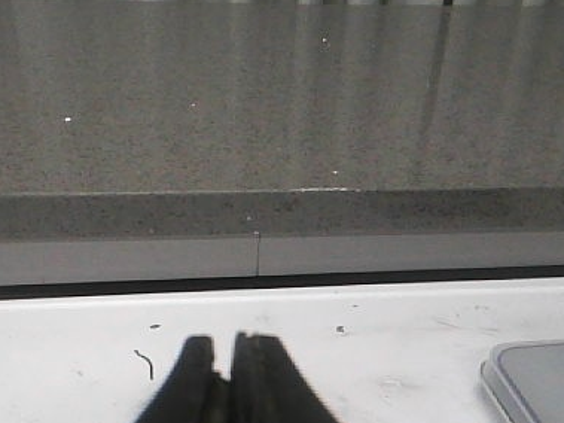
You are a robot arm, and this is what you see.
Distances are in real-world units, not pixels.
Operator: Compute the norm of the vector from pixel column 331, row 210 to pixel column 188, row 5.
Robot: 632 mm
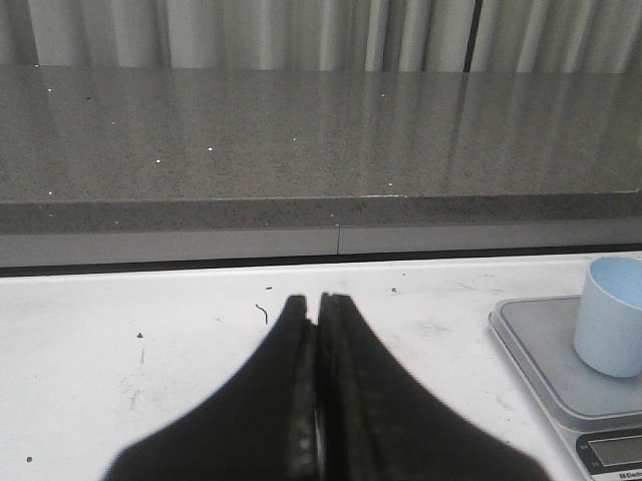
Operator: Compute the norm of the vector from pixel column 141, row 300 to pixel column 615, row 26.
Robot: 1260 mm
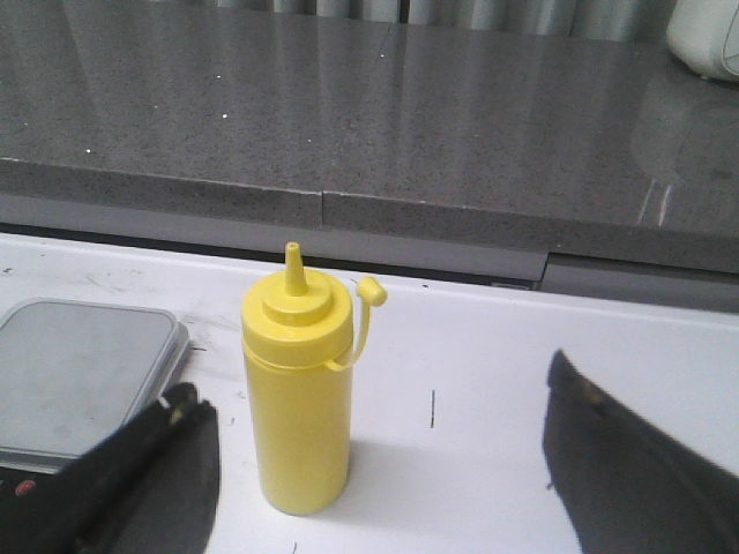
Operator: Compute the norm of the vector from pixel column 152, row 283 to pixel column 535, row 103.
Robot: 522 mm
